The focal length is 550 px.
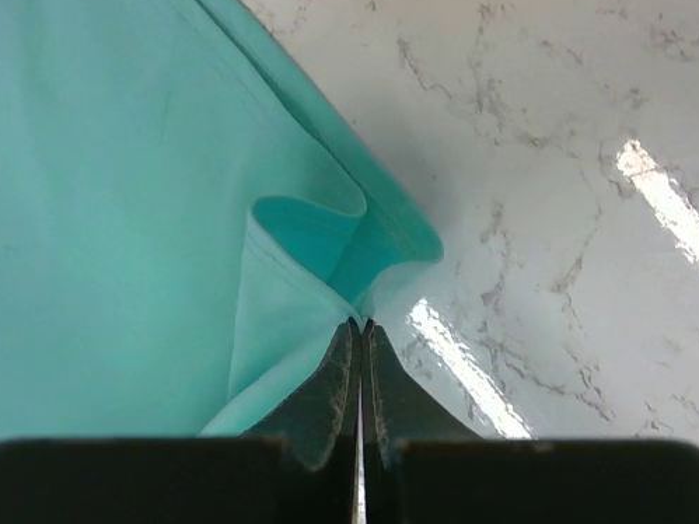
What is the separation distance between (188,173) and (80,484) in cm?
22.9

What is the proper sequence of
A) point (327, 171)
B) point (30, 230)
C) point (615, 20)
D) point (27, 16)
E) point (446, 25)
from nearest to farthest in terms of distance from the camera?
point (615, 20) → point (446, 25) → point (327, 171) → point (27, 16) → point (30, 230)

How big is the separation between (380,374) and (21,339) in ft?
0.952

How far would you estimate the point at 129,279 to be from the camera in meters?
0.277

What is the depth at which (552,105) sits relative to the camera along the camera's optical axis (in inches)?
7.38

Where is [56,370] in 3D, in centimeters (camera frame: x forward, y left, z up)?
(31.4, 16.6, -6.2)

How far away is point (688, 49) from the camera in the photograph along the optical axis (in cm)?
16.9

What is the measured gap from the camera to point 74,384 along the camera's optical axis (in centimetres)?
31.1

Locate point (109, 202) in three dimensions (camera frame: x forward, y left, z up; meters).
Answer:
(0.270, 0.117, 0.029)

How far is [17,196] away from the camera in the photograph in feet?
0.959

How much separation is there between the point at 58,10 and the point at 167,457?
0.927ft

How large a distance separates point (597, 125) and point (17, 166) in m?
0.277

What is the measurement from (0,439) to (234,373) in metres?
0.197

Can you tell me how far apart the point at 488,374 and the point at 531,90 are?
0.111 m

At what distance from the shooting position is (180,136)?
24.6cm

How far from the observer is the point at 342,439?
0.075m

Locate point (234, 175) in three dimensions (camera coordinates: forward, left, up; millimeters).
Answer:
(240, 50, 37)

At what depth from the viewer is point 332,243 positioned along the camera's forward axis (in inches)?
9.05

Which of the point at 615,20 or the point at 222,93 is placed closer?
the point at 615,20

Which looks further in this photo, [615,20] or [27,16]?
[27,16]

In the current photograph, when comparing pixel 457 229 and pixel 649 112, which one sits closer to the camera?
pixel 649 112

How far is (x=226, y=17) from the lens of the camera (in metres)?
0.224

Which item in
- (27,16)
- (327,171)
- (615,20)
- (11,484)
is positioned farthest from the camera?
(27,16)
